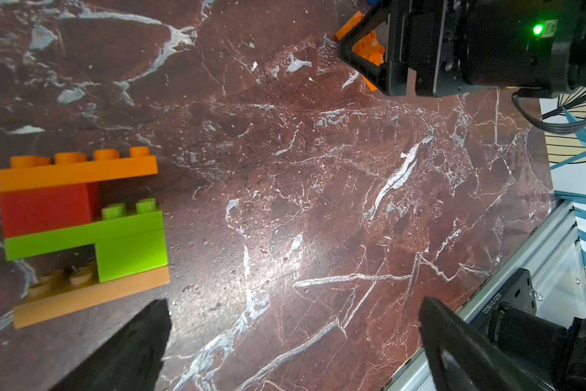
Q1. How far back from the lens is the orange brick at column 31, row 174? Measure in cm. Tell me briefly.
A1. Maybe 12.3 cm.

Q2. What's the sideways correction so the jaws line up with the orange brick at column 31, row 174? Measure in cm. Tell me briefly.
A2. Just about 12.5 cm to the left.

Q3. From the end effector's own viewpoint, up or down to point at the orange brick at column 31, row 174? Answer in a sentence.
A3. Go up to aim at the orange brick at column 31, row 174.

